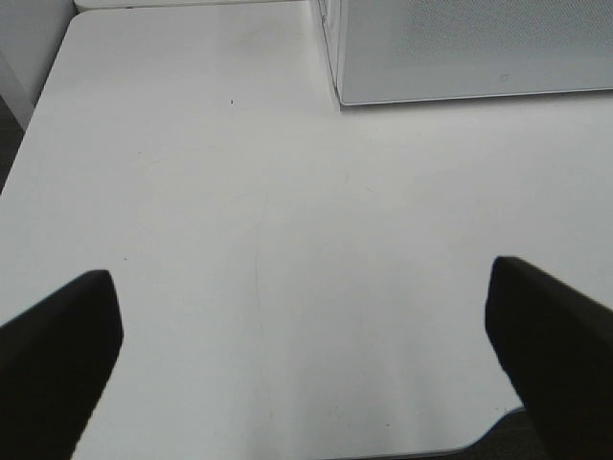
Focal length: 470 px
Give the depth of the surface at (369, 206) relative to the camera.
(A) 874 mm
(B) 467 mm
(B) 467 mm
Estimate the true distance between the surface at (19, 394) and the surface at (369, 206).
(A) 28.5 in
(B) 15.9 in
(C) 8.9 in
(B) 15.9 in
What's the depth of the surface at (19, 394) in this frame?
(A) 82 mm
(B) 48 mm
(A) 82 mm
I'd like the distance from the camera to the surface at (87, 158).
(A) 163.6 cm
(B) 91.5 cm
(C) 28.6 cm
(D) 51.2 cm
(D) 51.2 cm
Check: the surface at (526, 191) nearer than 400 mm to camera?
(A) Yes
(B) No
(B) No
